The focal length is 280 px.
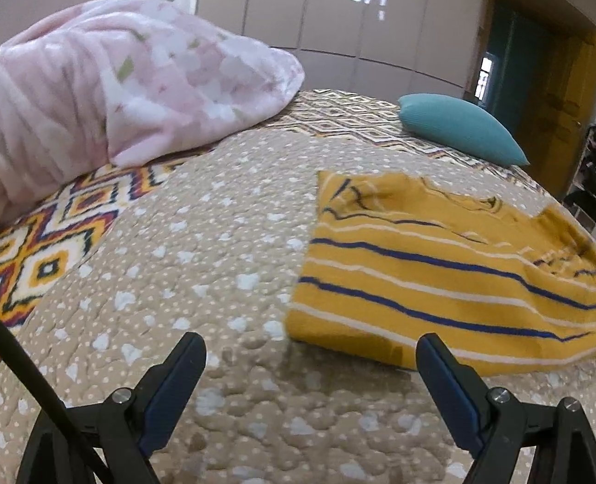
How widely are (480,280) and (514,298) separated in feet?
0.102

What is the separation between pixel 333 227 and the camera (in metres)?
0.221

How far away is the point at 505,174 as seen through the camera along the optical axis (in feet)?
2.045

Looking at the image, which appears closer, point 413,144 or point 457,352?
point 457,352

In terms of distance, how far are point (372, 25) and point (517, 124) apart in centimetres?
217.7

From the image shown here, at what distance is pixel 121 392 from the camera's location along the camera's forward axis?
0.065 meters

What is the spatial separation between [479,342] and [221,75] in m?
0.557

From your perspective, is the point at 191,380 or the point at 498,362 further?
the point at 498,362

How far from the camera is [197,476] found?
0.303 feet

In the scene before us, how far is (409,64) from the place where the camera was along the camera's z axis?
1.664 meters

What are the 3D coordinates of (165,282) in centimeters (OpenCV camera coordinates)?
(-10.1, 2.9, 19.6)

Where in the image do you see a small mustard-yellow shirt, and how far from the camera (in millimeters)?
(449, 270), 176 millimeters

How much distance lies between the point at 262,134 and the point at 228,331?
1.467ft

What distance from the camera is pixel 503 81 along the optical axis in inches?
85.23

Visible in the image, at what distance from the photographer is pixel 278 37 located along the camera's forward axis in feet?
5.548

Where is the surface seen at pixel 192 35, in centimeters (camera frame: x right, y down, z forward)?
(-19.3, -37.5, 38.6)

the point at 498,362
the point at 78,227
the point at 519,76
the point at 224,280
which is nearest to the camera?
the point at 498,362

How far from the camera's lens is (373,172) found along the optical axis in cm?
43.4
